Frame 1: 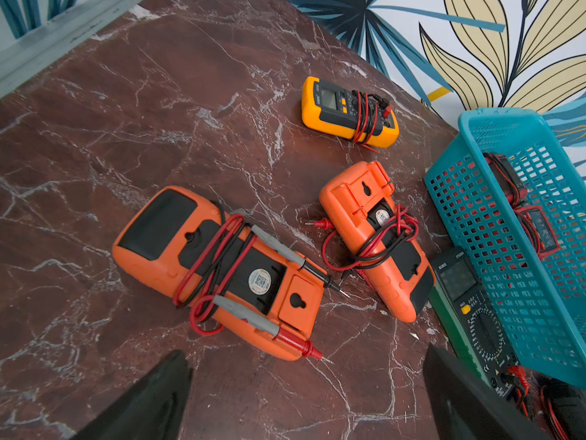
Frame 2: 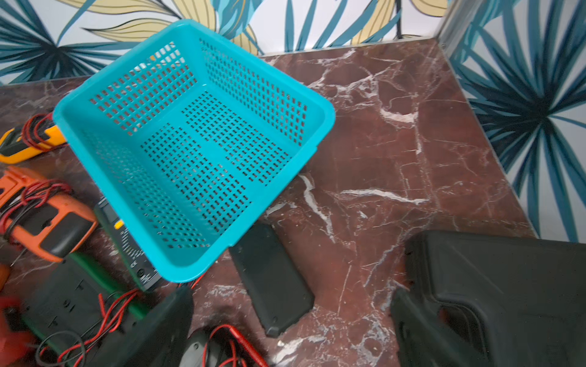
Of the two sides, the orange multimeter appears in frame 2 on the left.
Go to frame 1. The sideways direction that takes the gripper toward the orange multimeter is left.
